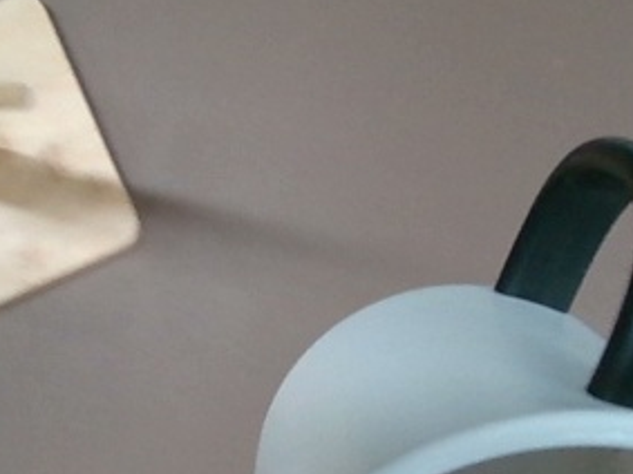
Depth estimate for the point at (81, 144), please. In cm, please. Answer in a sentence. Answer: The point at (81, 144) sits 48.9 cm from the camera.
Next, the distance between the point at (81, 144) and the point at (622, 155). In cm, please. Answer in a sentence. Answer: Taking depth into account, the point at (81, 144) and the point at (622, 155) are 40.2 cm apart.
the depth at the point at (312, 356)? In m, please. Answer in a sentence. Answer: In this image, the depth of the point at (312, 356) is roughly 0.173 m.
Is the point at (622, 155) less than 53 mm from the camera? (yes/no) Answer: no
